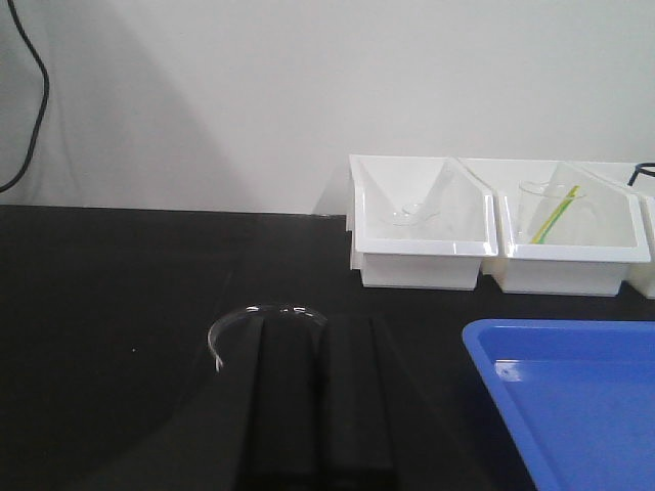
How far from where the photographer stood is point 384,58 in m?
0.75

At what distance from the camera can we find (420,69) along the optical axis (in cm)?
75.7

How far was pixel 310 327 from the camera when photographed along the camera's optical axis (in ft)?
1.42

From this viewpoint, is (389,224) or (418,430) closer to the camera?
(418,430)

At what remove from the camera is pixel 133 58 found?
29.99 inches

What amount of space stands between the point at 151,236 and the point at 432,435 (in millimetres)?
693

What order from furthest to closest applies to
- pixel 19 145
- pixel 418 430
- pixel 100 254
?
pixel 19 145
pixel 100 254
pixel 418 430

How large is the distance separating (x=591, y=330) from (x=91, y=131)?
28.65 inches

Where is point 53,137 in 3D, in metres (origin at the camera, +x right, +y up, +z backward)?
(-0.410, 0.136, -0.802)

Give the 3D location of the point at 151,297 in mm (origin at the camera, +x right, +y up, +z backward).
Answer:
(-178, -80, -556)

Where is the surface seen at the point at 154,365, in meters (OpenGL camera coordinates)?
(-0.139, -0.123, -0.441)

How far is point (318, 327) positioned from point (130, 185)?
1.710 ft

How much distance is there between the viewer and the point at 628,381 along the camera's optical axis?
430mm

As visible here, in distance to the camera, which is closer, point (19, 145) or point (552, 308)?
point (552, 308)

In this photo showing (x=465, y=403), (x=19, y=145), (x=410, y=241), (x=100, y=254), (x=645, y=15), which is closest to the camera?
(x=465, y=403)

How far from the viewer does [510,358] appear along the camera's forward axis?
1.480 feet

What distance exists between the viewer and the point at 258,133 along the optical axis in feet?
2.60

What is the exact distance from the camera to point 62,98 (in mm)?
782

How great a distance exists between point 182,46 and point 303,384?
75.2 cm

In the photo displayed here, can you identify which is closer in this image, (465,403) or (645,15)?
(465,403)

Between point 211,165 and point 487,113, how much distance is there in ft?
1.44

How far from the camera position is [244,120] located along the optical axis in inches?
30.99

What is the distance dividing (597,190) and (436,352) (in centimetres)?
31.9
